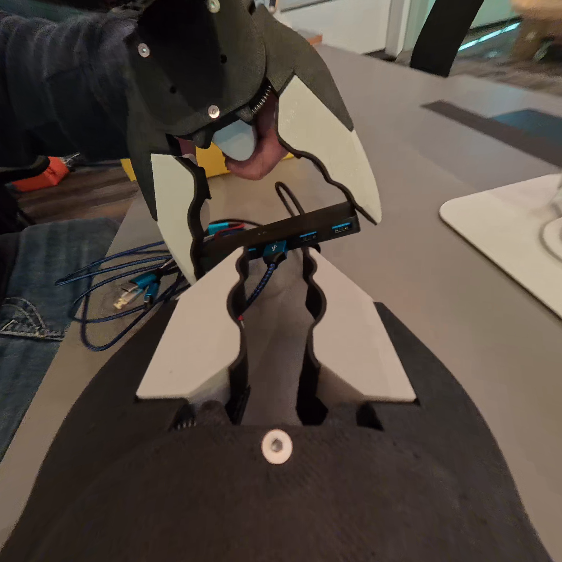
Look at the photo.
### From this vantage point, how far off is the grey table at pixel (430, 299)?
213 mm

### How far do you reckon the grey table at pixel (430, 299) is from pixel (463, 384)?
69 mm

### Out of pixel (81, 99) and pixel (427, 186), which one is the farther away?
pixel (427, 186)

